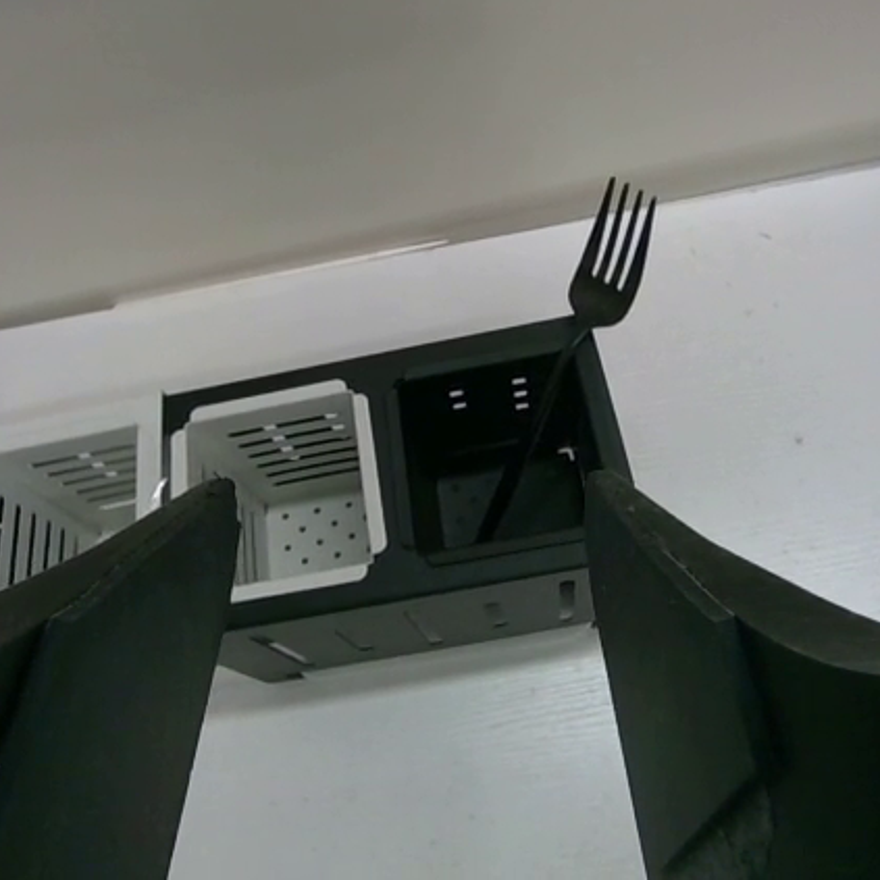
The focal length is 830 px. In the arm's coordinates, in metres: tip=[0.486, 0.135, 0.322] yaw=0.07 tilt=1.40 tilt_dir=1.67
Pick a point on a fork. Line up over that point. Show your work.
Fork: at (612, 246)
Going straight down, the gripper lands at: (518, 724)
Gap right in the image ≈ 0.054 m
Gap up in the image ≈ 0.147 m
Image right, in the arm's axes = (cos(yaw), sin(yaw)) = (cos(0.07), sin(0.07)) = (0.998, 0.070)
Image up, in the arm's axes = (-sin(yaw), cos(yaw)) = (-0.070, 0.998)
Move = gap right * image right + gap up * image up = 0.054 * (0.998, 0.070) + 0.147 * (-0.070, 0.998) = (0.044, 0.150) m
Target = tip + move = (0.486, 0.135) + (0.044, 0.150) = (0.530, 0.285) m
Distance to move = sqrt(0.044^2 + 0.150^2) = 0.156 m
Already lined up (within 0.02 m)? 0.156 >= 0.02, so no
